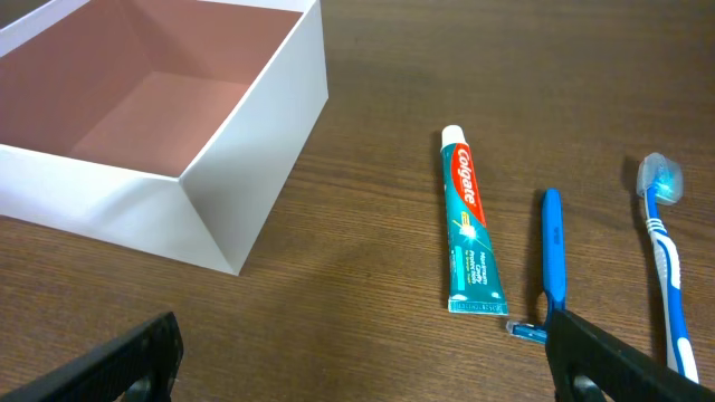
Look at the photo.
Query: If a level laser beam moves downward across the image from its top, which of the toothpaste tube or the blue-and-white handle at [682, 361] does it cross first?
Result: the toothpaste tube
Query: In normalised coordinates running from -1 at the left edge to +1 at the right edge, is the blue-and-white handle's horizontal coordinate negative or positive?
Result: positive
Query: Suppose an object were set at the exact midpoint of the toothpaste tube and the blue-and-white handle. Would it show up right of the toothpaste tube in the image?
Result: yes
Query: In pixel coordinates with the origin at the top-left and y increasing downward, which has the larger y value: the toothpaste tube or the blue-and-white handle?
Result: the blue-and-white handle
